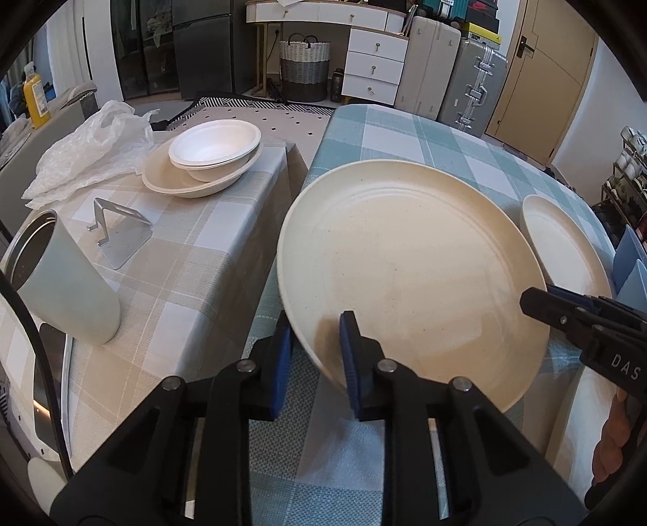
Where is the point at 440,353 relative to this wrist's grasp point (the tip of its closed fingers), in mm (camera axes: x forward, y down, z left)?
(25, 39, -91)

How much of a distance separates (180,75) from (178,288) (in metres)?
2.386

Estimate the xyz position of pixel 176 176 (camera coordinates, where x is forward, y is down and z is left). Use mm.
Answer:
(380, -139, 253)

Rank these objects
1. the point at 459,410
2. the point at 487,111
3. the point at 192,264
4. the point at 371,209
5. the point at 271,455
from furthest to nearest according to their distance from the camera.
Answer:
the point at 487,111 → the point at 192,264 → the point at 371,209 → the point at 271,455 → the point at 459,410

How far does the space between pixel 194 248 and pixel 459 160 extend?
1.428 feet

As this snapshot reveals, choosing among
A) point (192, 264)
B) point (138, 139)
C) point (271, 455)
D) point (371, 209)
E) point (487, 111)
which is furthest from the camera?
point (487, 111)

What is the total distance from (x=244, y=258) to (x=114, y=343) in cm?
23.9

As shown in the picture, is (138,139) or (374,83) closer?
(138,139)

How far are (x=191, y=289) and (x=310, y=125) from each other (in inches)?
63.00

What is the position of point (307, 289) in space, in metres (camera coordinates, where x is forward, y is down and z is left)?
(0.156, 0.022, 0.006)

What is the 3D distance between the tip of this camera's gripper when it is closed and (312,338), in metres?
0.012

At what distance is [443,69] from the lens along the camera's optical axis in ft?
4.352

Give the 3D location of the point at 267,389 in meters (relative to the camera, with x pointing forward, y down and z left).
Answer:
(0.072, 0.045, 0.016)

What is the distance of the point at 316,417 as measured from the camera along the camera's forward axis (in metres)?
0.130

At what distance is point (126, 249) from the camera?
309 mm

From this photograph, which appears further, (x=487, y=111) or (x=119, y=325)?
(x=487, y=111)

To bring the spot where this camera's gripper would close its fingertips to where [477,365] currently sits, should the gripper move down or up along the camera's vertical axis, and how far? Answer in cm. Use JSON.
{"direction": "down", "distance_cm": 5.1}

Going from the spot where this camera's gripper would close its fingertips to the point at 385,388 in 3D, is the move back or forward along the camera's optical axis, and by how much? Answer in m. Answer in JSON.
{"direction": "back", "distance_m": 0.059}

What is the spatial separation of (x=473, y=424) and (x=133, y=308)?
1.178 feet

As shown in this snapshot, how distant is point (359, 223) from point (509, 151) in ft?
9.649

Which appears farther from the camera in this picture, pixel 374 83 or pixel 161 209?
pixel 374 83

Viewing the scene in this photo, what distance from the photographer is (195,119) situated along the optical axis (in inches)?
61.85

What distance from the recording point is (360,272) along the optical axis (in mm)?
185

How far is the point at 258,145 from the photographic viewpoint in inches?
15.65

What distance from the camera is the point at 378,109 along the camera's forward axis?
1.394 feet

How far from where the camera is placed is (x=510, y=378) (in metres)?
0.126

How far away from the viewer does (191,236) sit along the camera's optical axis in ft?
1.101
